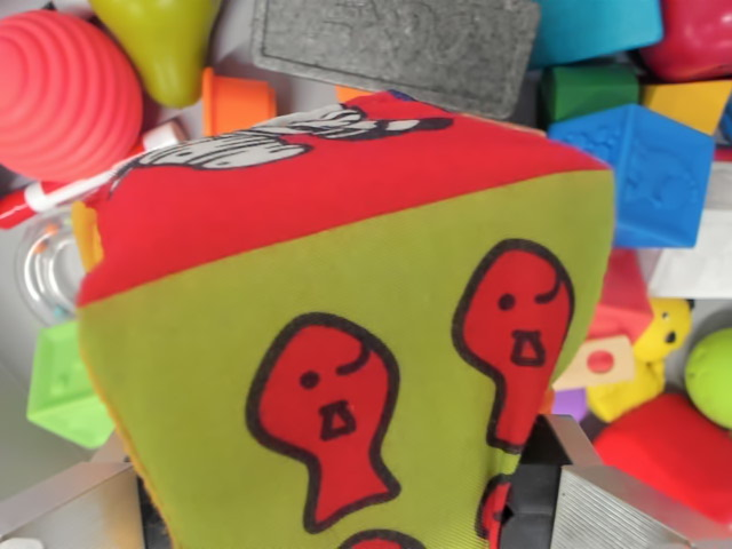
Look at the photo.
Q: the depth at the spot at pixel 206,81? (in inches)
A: 11.2 inches
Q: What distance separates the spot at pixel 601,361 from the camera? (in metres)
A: 0.314 metres
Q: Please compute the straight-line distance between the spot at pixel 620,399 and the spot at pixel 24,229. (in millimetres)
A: 369 millimetres
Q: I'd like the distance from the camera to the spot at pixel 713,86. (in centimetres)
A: 28.9 centimetres
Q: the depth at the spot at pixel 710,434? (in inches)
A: 13.6 inches
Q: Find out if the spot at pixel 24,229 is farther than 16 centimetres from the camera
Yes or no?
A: Yes
